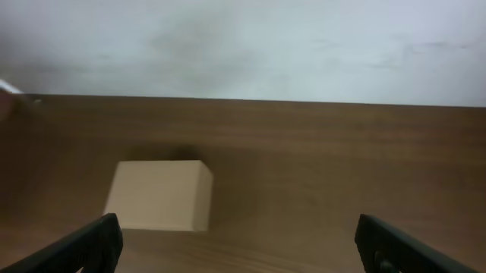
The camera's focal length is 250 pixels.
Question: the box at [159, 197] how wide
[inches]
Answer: Best guess: 6in.

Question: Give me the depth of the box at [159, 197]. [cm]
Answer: The box at [159, 197] sits about 50cm away.

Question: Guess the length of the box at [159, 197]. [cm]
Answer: Looks like 22cm.

